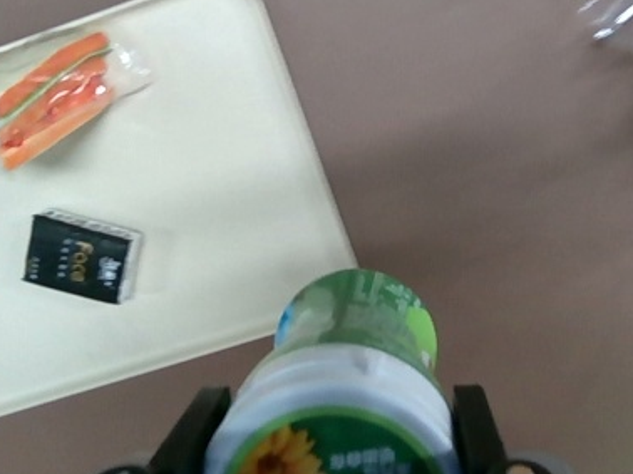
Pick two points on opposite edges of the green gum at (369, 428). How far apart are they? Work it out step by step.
Physical span ≈ 4.5 cm
Endpoints: (218, 428), (451, 428)
Apparent span = 451 − 218 = 233 px
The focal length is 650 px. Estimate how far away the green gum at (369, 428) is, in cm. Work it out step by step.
Depth = focal length × physical span / apparent span = 650 × 4.5 / 233 = 12.6 cm
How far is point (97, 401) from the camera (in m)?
0.535
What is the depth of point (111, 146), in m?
0.477
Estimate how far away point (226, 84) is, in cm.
46.6
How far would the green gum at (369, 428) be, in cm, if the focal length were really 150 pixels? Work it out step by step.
Depth = focal length × physical span / apparent span = 150 × 4.5 / 233 = 2.9 cm
